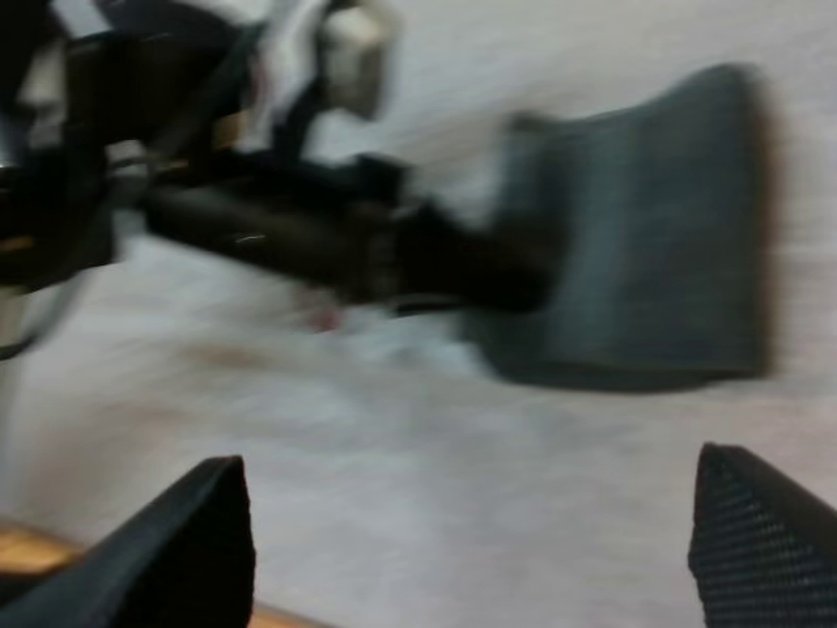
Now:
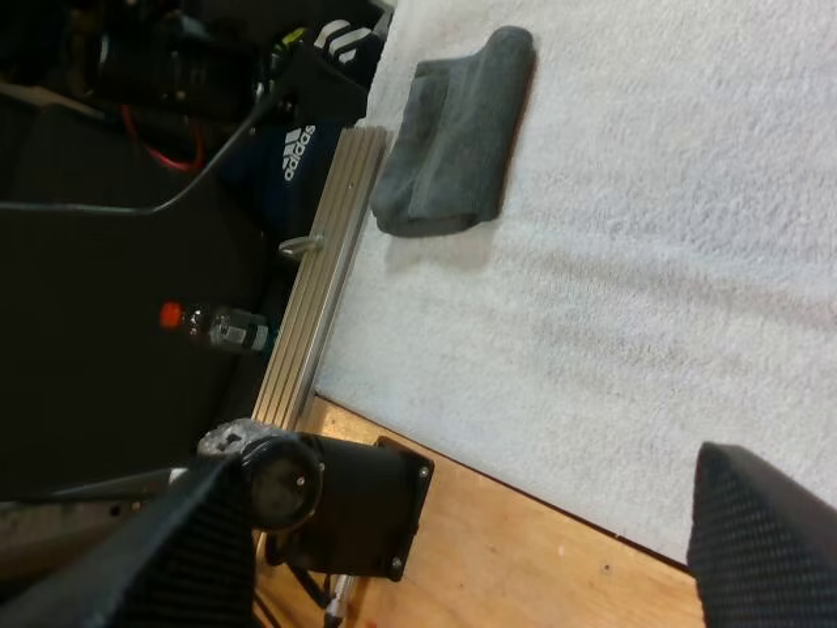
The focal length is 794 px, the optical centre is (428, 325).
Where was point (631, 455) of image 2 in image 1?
[318, 550]
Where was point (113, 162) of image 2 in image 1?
out of view
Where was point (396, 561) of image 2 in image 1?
out of view
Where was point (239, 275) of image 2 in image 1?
out of view
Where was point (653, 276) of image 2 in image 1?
[332, 371]
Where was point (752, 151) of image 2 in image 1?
hidden
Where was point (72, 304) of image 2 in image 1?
out of view
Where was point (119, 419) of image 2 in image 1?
out of view
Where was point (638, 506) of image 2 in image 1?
[327, 601]
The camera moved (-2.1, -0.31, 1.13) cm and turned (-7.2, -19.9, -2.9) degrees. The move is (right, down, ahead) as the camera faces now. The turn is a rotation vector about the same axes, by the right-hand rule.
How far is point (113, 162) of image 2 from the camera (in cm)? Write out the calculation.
In image 1: out of view, so can't triangulate
Depth by eye ≈ 131.5 cm
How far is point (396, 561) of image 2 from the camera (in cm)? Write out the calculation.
In image 1: out of view, so can't triangulate
Depth by eye ≈ 58.1 cm
